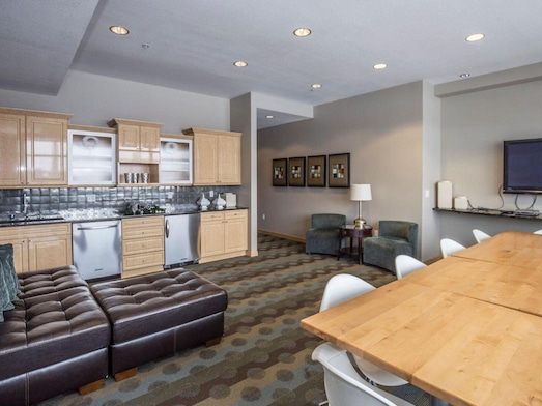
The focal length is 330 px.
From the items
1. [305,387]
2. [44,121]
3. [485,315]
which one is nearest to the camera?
[485,315]

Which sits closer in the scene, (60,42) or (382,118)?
(60,42)

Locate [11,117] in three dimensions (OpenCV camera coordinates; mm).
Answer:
(-3226, -1066, 4215)

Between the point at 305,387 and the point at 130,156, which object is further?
the point at 130,156

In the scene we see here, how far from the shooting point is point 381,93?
18.9ft

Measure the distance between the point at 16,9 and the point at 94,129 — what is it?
2.57 meters

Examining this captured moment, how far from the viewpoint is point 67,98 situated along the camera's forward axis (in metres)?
4.88

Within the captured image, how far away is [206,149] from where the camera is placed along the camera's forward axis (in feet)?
19.1

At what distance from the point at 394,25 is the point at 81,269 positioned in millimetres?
4822

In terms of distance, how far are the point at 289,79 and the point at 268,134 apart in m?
3.39

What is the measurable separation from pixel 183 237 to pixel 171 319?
293 cm

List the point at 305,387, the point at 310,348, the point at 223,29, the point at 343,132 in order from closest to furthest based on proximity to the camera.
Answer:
1. the point at 305,387
2. the point at 310,348
3. the point at 223,29
4. the point at 343,132

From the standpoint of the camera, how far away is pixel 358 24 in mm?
3326

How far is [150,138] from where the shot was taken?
5193 millimetres

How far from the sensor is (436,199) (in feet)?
18.3

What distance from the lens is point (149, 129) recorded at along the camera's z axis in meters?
5.18

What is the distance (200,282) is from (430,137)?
4439mm

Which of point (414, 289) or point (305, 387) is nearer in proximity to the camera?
point (414, 289)

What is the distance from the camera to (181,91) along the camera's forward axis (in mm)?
5908

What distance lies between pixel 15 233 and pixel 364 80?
5266mm

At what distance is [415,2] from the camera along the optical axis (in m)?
2.91

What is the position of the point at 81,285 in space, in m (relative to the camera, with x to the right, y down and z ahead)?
(-1.65, 0.72, 2.93)

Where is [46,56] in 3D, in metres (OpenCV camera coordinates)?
(-2.21, -1.44, 3.32)
